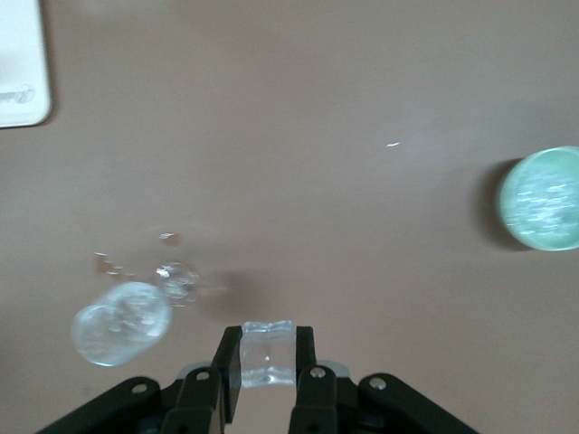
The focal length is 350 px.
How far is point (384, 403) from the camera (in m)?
0.10
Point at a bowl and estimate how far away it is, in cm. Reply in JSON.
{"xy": [543, 198], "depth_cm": 48.2}
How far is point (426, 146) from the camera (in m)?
0.51
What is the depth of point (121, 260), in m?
0.54
